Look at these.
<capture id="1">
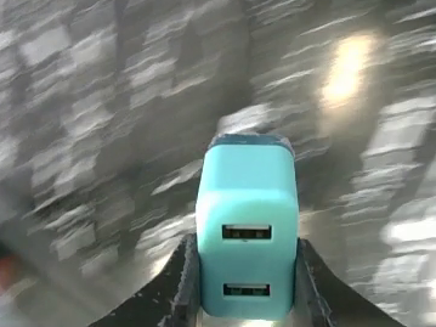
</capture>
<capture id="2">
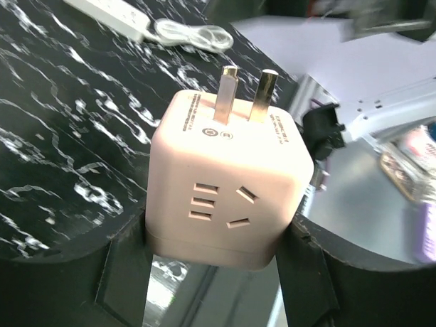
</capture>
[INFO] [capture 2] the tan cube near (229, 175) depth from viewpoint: 0.091 m.
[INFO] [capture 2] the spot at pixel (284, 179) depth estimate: 0.091 m.
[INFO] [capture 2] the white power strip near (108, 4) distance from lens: 0.522 m.
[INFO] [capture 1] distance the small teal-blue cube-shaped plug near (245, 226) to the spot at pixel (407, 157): 0.177 m.
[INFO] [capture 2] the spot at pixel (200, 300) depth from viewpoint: 0.410 m.
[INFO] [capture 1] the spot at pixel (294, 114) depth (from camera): 0.300 m.
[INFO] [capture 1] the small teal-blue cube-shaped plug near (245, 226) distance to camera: 0.118 m.
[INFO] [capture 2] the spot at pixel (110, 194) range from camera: 0.412 m.
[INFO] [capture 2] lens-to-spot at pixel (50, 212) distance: 0.367 m.
